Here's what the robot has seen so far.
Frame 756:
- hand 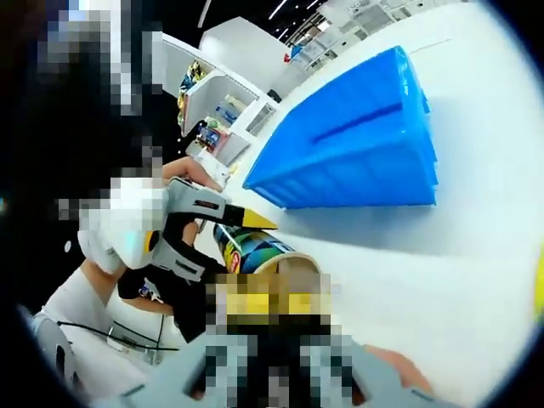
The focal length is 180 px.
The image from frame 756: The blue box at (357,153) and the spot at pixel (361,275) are 9.2 cm apart.
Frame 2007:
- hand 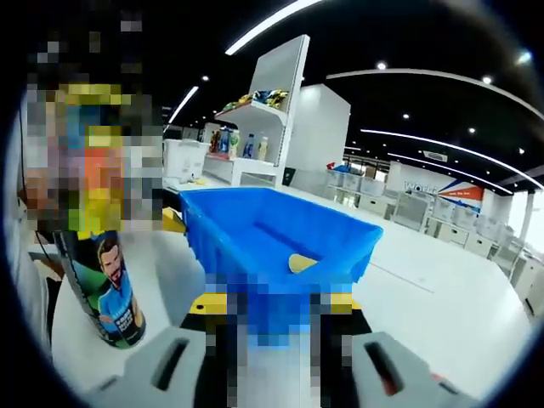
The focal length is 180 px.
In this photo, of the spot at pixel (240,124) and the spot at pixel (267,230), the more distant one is the spot at pixel (240,124).
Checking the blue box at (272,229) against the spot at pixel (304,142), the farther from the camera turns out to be the spot at pixel (304,142).
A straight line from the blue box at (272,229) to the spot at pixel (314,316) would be 22.9 cm long.
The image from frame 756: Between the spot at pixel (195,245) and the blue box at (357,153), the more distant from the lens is the spot at pixel (195,245).
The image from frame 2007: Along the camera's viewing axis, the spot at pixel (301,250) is 24.8 cm out.
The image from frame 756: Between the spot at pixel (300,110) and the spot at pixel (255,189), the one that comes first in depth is the spot at pixel (255,189).
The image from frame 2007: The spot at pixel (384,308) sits 21.1 cm from the camera.
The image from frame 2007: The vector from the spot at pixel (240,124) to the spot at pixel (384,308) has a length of 160.5 cm.
